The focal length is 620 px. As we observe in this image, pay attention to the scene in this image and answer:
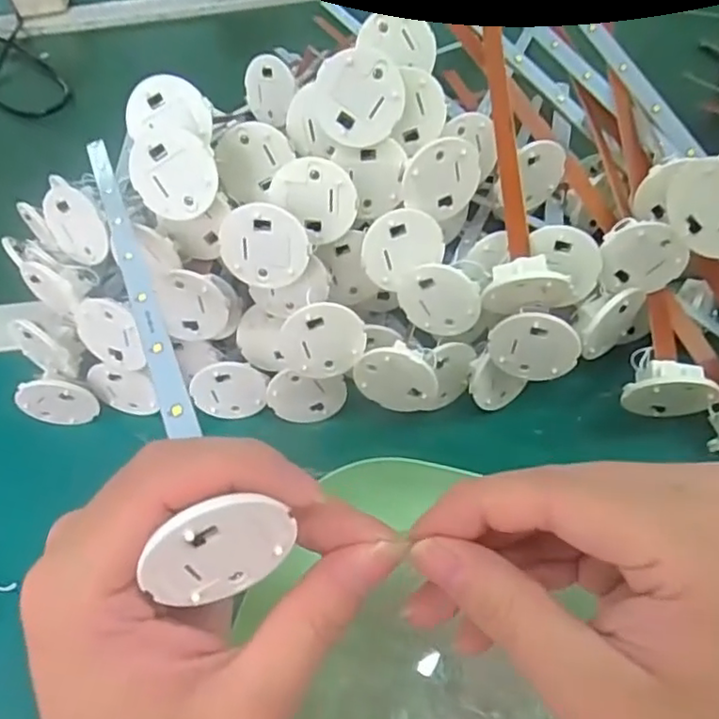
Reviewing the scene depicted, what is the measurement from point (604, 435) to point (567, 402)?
2.4 cm

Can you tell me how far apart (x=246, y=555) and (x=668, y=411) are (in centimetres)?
20.9

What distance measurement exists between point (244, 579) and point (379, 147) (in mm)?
199

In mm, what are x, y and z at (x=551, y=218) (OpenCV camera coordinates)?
(107, -78, 347)

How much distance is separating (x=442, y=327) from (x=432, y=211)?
0.054m

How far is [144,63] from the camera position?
0.740m

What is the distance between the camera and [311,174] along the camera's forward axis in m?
0.268

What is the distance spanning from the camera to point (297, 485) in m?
0.159

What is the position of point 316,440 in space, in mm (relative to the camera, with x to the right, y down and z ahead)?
(-22, 42, 323)

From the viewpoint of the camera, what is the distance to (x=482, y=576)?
0.536ft

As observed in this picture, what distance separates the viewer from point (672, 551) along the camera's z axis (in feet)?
0.462

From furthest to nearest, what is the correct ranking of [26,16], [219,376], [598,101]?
[26,16], [598,101], [219,376]

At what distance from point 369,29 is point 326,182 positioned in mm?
83

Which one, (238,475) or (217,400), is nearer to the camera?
(238,475)

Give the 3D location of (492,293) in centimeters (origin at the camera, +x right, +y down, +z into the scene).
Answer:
(5.8, -2.9, 27.0)

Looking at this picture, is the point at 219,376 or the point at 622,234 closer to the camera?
the point at 622,234

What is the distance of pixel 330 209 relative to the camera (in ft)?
0.906

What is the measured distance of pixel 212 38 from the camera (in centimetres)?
75.4

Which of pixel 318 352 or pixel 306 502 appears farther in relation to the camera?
pixel 318 352

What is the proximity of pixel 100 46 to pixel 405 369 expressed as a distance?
25.47 inches

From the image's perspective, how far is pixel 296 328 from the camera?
273mm

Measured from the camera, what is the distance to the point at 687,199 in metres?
0.248

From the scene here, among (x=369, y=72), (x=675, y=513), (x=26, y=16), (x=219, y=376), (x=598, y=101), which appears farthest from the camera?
(x=26, y=16)
